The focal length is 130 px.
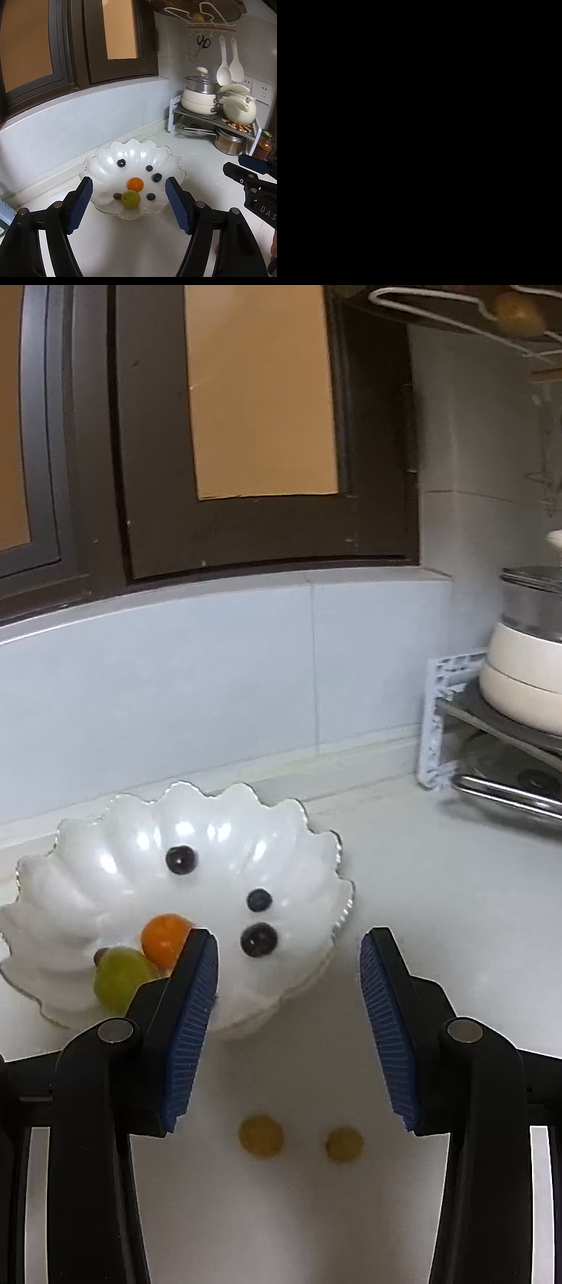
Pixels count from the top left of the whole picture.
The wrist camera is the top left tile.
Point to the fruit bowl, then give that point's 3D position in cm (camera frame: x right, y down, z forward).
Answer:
[109,155], at (-9.8, 5.6, 42.5)

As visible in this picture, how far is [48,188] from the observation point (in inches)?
13.22

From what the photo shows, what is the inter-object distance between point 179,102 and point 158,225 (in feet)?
1.664

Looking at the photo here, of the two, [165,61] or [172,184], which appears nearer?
[172,184]

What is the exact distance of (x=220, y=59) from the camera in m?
0.389

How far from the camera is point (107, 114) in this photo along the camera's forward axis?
42.2 centimetres

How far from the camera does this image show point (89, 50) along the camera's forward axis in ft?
1.121

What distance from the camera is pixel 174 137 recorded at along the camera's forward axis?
1.959ft

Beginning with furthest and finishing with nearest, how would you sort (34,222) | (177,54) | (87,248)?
1. (177,54)
2. (87,248)
3. (34,222)

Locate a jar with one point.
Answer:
[265,144]

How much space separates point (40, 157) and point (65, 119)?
0.139 metres

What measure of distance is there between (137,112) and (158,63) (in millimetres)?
292

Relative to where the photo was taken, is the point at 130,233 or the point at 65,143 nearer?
the point at 130,233

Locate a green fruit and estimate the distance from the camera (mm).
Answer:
(130, 199), 281 mm

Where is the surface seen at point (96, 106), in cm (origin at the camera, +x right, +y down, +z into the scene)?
(-12.8, -9.9, 38.4)

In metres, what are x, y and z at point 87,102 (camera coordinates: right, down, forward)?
(-0.149, -0.109, 0.356)

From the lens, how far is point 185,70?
608 mm

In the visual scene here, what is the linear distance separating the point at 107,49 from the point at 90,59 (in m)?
0.084

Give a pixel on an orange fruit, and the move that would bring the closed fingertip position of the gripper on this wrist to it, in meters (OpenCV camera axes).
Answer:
[135, 183], offset (0.002, 0.077, 0.201)

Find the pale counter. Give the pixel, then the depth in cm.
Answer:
(205, 191), 33.3 cm

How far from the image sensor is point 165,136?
0.600 metres

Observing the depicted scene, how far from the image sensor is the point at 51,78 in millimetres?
357
